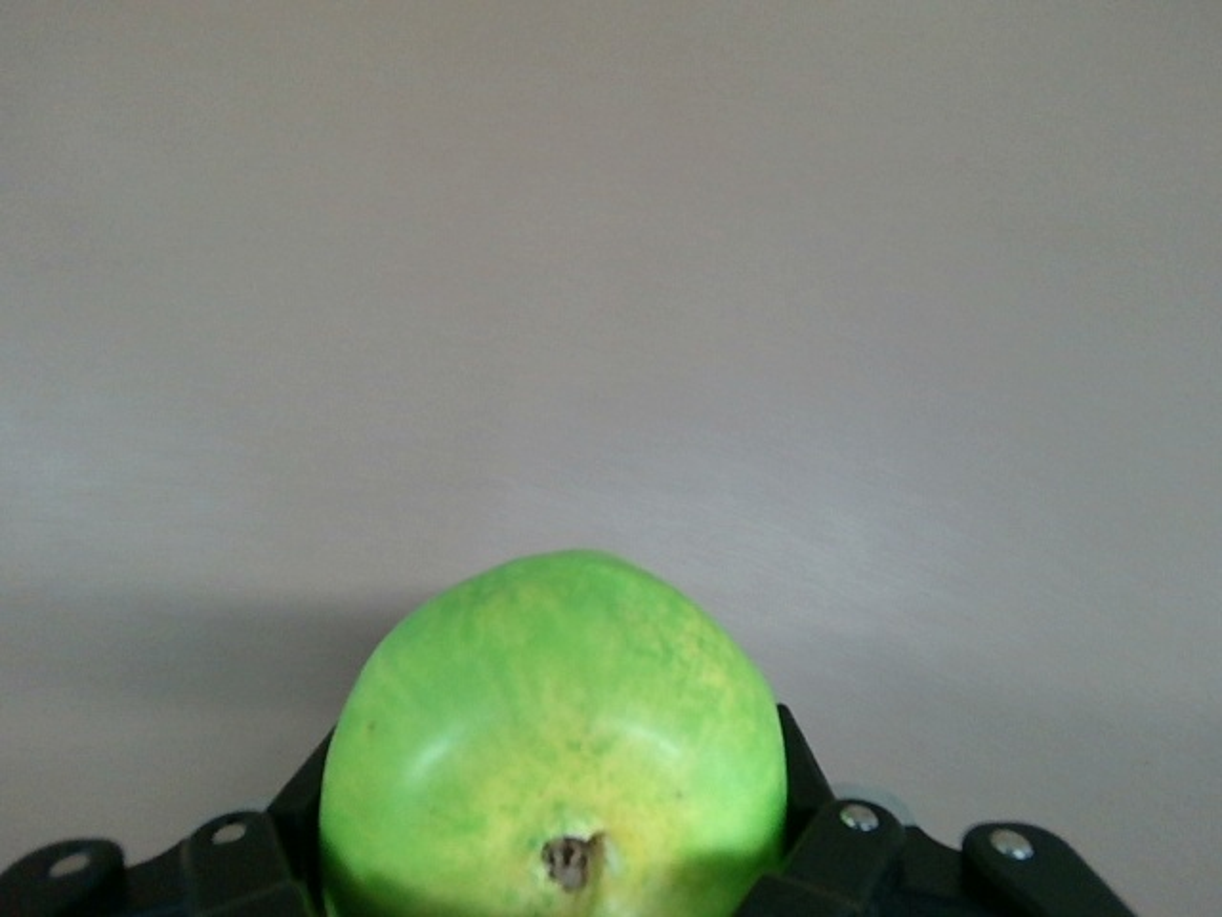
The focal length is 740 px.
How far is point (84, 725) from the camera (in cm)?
25.1
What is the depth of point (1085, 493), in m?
0.27
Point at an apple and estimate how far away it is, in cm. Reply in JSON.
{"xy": [558, 744], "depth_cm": 10.0}
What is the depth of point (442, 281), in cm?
28.1
